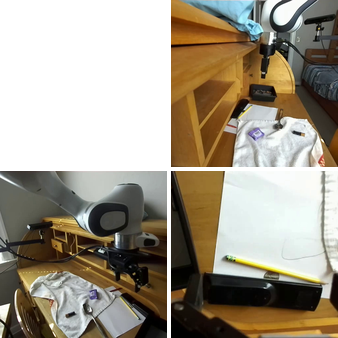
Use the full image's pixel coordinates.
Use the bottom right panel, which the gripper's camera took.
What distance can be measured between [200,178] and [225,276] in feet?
0.498

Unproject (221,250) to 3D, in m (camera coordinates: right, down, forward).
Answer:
(-0.051, -0.006, 0.368)

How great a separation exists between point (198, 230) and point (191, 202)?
0.137 ft

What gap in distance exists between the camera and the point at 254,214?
13.80 inches

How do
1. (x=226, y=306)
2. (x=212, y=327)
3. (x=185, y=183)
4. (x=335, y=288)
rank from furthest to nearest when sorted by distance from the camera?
(x=226, y=306)
(x=185, y=183)
(x=335, y=288)
(x=212, y=327)

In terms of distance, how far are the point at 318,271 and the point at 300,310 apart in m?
0.076

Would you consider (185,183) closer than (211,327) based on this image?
No

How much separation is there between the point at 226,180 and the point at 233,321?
236mm

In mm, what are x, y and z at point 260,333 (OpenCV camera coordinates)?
(8, 134, 413)

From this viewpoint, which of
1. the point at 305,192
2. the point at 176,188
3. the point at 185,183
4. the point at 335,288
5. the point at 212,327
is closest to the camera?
the point at 212,327

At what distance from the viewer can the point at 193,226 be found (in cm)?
34.8

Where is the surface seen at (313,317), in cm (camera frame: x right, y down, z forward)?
(10.0, 10.8, 43.5)

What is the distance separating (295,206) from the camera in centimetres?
35.3

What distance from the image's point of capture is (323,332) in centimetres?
42.2

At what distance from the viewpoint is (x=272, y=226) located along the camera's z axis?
36.2cm

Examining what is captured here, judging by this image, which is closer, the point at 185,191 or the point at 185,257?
the point at 185,191

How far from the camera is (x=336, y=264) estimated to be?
394 mm

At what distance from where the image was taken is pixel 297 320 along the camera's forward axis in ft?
1.417

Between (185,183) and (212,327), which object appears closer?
(212,327)

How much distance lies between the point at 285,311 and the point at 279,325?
0.026m

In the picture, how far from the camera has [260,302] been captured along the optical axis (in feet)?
1.275

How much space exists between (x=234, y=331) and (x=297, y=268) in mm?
312

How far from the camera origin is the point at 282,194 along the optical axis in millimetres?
343
